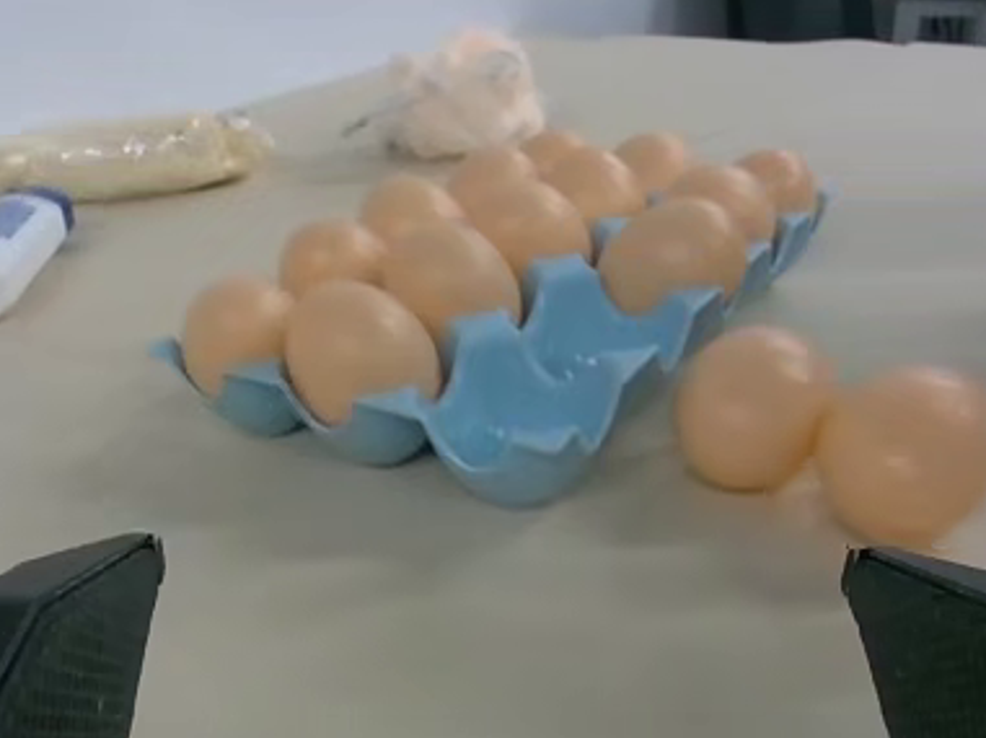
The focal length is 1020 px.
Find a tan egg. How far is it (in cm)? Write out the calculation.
Location: (358, 345)
Opposite edges: (288, 365), (423, 327)
Apparent size = √((423 − 288)² + (365 − 327)²) = 140 px
True size ≈ 3.7 cm
Depth = focal length × true size ÷ apparent size = 1020 × 3.7 ÷ 140 = 27.0 cm
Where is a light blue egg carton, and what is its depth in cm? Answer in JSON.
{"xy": [529, 405], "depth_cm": 27.0}
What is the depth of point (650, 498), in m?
0.263
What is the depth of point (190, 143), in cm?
60.3
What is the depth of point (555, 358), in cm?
29.8
